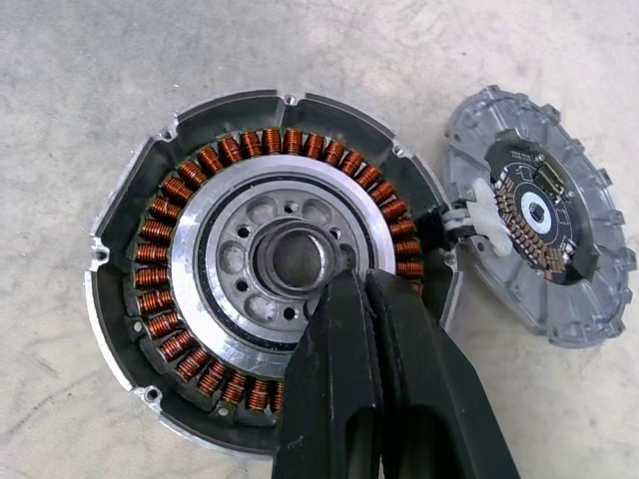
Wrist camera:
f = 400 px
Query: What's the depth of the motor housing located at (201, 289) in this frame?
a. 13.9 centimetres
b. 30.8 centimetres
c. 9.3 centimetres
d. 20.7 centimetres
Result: c
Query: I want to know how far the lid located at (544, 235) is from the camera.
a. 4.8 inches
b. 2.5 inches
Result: a
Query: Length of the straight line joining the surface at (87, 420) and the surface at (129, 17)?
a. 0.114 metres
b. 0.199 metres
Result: a
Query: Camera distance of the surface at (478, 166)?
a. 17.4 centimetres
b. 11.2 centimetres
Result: b
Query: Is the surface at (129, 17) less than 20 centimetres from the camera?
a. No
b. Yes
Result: b
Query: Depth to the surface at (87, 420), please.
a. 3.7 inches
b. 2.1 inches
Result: a
